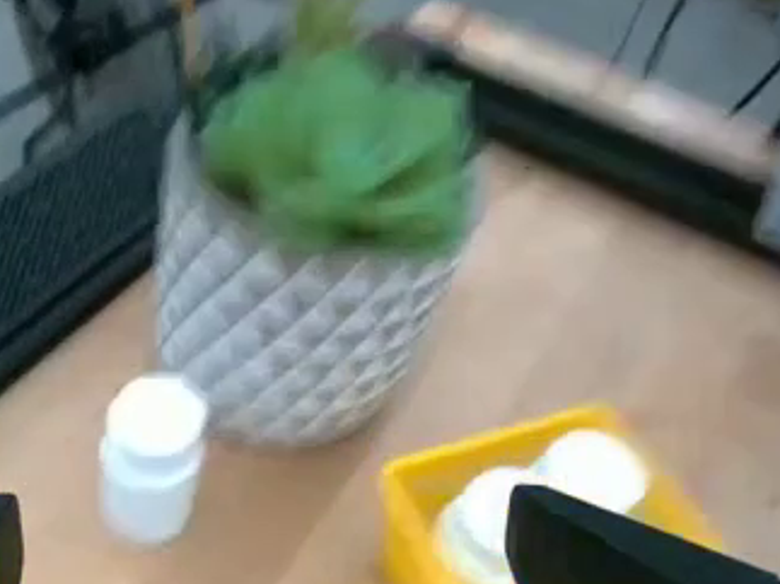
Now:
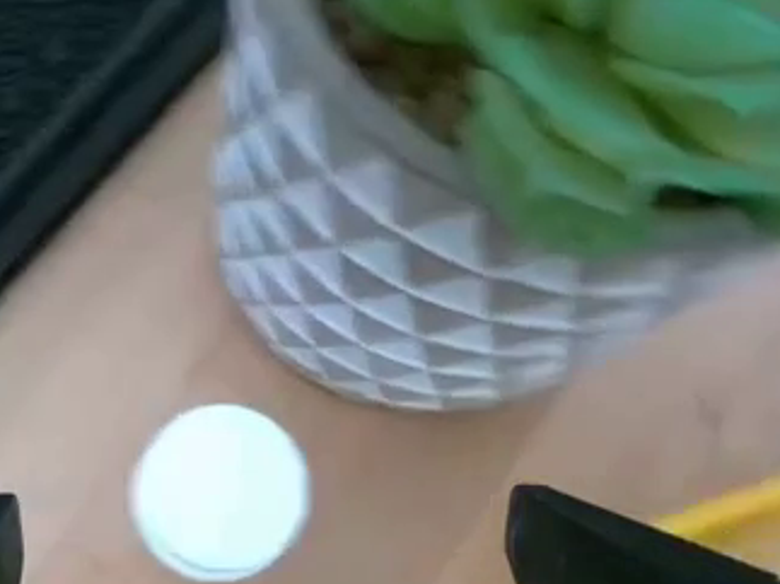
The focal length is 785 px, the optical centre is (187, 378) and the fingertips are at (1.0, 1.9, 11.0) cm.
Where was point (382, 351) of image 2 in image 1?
[271, 393]
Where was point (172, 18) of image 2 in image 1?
[112, 252]
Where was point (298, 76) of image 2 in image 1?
[223, 219]
